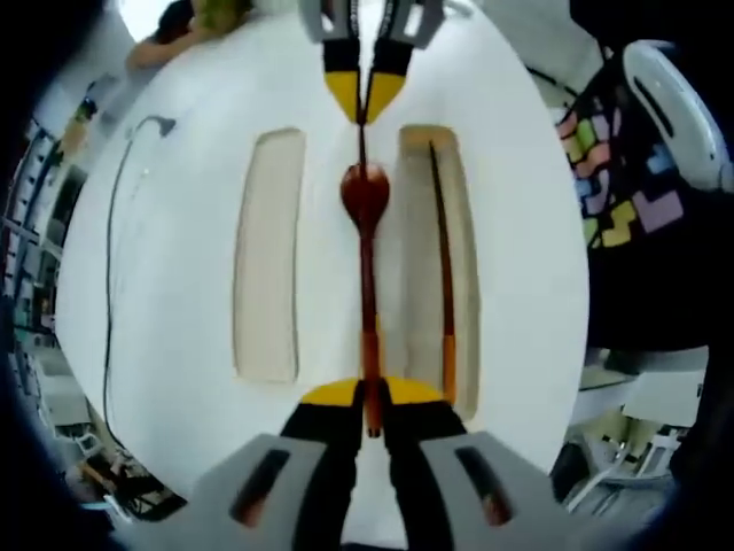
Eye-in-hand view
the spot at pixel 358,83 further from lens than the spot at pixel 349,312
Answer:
No
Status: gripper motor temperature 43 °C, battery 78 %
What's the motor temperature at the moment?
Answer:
43 °C
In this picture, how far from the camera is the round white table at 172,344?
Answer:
166 mm
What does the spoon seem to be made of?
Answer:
It seems to be made of reddish-brown wood.
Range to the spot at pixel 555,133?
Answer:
206 mm
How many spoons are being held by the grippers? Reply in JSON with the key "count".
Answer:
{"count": 1}
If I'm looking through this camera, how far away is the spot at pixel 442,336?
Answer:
162 mm
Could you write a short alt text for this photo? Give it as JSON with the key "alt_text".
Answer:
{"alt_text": "Yellow-tipped grippers hold a reddish-brown spoon over a white table, near a long case with a chopstick-like stick in it."}
